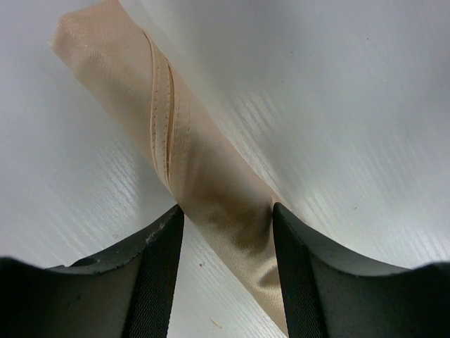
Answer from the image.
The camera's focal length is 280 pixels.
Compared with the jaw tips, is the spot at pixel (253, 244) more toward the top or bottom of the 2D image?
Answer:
bottom
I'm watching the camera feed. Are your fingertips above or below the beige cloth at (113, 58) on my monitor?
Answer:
below
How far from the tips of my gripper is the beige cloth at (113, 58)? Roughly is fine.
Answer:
roughly 3 in
